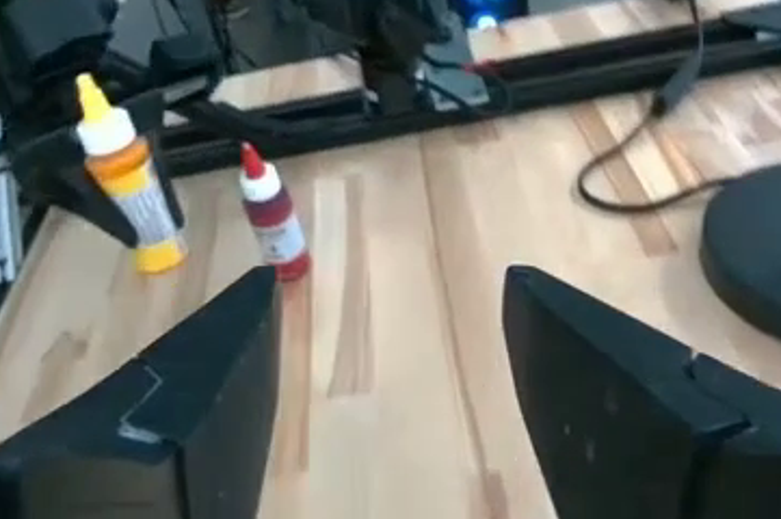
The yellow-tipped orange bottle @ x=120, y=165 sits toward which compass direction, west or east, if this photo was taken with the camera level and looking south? east
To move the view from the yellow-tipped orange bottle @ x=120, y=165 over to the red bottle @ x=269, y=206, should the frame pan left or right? right
